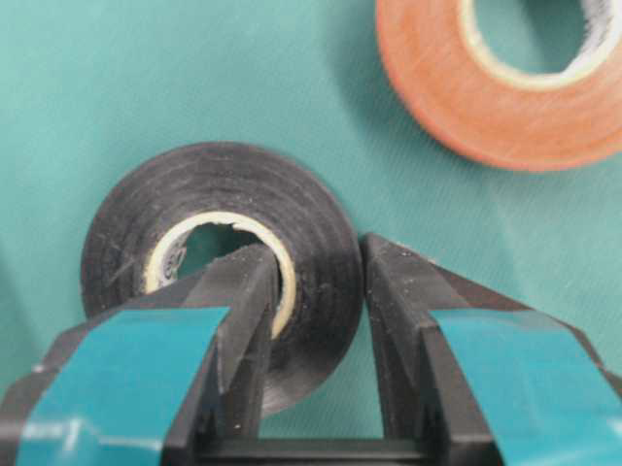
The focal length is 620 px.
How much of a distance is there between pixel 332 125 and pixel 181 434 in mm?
107

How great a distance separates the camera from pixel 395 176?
16.4 centimetres

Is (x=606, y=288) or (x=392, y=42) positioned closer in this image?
(x=392, y=42)

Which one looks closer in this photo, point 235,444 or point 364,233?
point 235,444

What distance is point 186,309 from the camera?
10.6 cm

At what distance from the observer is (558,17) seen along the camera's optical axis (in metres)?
0.155

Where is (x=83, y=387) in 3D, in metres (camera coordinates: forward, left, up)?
(0.079, 0.028, -0.021)

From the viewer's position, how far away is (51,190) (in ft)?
0.567

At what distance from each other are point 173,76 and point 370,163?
58 mm

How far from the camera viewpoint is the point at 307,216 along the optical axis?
0.143 meters

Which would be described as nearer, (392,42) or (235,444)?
(235,444)

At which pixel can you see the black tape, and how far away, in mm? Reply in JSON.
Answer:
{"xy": [321, 262], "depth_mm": 145}

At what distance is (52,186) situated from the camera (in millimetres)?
173

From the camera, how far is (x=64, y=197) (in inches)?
6.81

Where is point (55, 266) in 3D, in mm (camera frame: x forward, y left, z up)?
(176, 70, -11)

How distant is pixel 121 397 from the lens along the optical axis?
0.259ft

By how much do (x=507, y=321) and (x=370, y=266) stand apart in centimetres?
5.1

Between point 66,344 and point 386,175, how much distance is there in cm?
9.7
